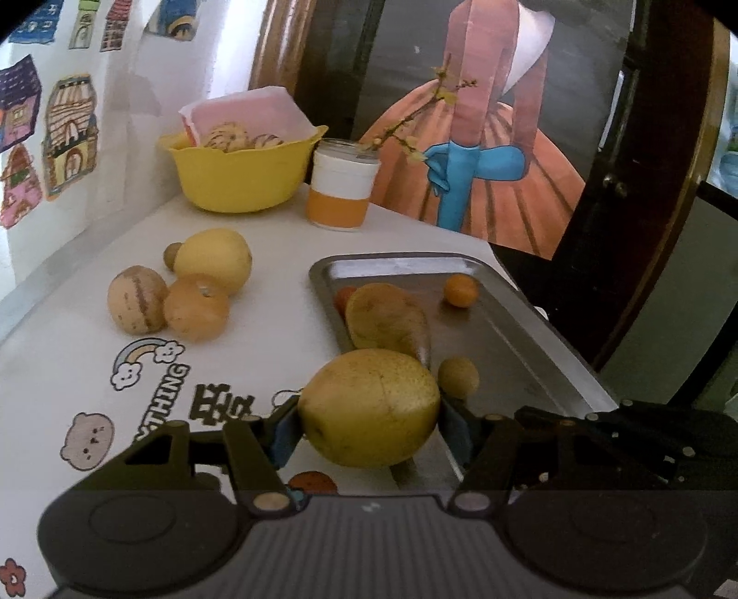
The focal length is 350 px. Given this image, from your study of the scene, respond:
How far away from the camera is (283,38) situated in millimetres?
367

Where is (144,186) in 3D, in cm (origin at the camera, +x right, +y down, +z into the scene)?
(-27.7, -16.4, 32.8)

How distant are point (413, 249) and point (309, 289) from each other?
176mm

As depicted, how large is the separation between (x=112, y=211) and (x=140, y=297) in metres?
0.187

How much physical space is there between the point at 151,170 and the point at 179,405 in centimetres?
33.2

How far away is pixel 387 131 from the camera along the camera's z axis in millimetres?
339

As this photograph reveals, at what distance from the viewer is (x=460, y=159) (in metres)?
0.689

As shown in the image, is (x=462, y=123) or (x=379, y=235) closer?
(x=379, y=235)

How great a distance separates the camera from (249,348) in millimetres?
221

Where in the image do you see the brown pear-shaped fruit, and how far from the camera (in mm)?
(388, 323), 209 mm

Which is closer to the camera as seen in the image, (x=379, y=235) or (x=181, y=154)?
(x=181, y=154)

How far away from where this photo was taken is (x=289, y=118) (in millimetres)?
382

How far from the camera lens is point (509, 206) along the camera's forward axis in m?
0.752

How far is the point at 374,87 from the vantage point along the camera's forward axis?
0.595m

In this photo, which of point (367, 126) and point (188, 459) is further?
point (367, 126)

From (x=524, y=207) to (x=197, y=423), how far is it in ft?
2.713

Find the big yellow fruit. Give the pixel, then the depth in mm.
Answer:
[369,408], 114 mm

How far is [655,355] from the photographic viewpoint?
0.566m

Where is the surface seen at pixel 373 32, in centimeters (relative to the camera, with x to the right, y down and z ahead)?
(0.5, -59.2, 51.9)
